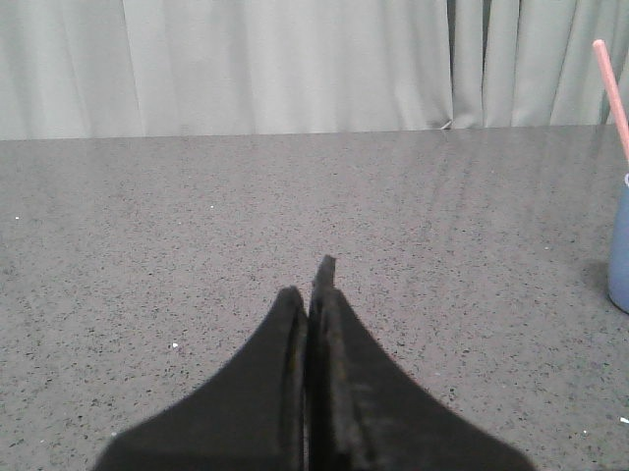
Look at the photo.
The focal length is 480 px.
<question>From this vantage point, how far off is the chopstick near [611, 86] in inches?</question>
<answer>15 inches</answer>
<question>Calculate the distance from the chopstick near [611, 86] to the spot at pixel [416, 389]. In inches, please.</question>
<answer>15 inches</answer>
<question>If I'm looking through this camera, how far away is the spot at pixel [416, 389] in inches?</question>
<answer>3 inches</answer>
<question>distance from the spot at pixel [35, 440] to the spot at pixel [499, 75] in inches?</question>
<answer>31 inches</answer>
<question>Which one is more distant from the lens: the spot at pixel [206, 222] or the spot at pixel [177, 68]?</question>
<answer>the spot at pixel [177, 68]</answer>
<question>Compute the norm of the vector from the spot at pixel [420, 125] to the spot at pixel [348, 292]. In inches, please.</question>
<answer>20 inches</answer>
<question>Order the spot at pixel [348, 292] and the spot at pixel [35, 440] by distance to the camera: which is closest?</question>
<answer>the spot at pixel [35, 440]</answer>
